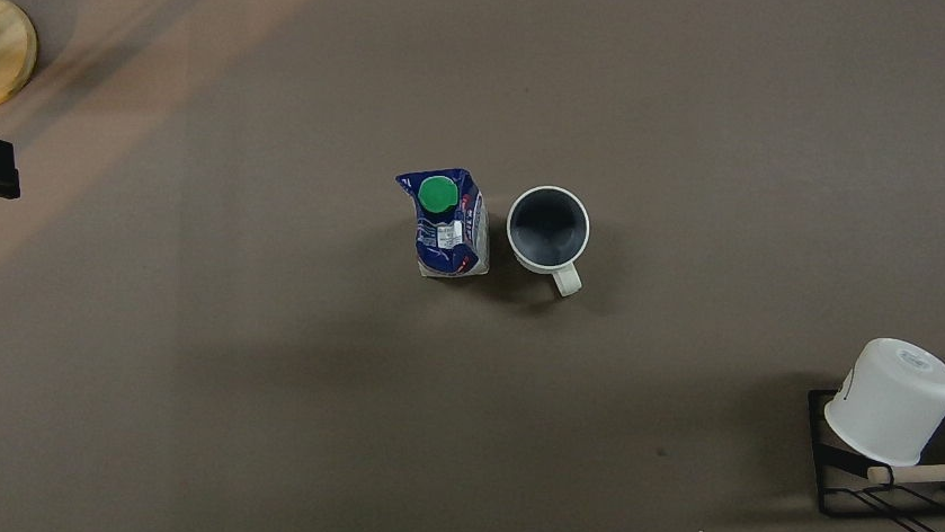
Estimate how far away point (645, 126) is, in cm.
87.5
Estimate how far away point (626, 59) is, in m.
0.88
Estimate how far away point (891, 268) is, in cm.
85.1
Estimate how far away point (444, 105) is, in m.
0.88
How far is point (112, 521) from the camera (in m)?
0.82
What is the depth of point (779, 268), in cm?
85.2
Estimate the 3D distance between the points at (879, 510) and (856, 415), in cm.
17.4
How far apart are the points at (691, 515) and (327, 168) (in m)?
0.55
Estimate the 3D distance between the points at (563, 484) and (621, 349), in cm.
15.8
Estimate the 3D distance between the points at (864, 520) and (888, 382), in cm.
21.3
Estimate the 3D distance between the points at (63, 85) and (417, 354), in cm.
50.9
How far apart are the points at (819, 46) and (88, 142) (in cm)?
84.0
